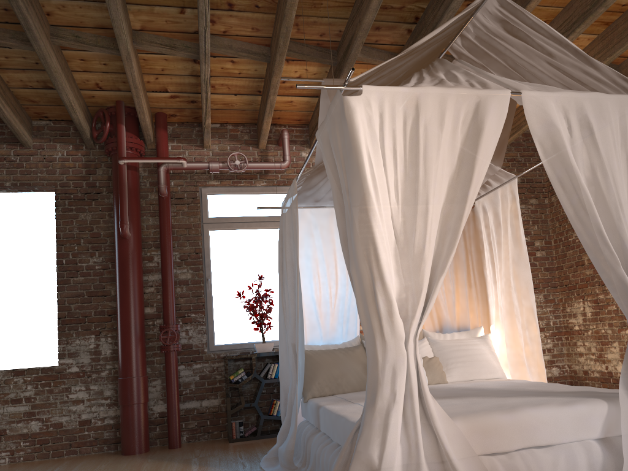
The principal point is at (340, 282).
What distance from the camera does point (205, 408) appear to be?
5551 millimetres

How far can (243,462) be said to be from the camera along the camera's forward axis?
4360mm

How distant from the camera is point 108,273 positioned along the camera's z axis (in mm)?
5492

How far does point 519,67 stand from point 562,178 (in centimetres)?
90

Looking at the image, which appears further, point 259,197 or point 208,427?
point 259,197

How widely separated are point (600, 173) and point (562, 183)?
0.21m

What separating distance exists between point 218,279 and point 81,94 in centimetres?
220

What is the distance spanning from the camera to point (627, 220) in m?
2.78

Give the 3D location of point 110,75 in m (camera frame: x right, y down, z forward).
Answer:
(-2.07, -1.84, 4.83)

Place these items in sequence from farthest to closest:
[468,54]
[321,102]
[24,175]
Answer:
1. [24,175]
2. [321,102]
3. [468,54]

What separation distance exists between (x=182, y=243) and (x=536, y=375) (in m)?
3.70

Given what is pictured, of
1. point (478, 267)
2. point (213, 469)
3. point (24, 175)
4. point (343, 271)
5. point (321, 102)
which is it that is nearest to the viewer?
point (321, 102)

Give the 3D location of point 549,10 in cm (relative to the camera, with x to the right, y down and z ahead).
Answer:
(172, -225, 448)

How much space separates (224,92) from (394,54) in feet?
5.52

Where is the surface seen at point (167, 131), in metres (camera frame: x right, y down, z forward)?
(-1.80, -1.56, 5.61)

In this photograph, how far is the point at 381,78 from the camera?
9.54 feet

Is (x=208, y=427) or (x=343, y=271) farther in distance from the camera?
(x=208, y=427)

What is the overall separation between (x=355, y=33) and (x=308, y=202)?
1.39 m

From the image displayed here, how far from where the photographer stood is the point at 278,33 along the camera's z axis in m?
4.14

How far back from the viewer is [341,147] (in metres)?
2.66

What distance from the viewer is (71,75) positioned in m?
4.71

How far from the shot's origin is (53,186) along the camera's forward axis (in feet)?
18.1

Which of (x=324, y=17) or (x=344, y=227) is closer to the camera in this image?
(x=344, y=227)
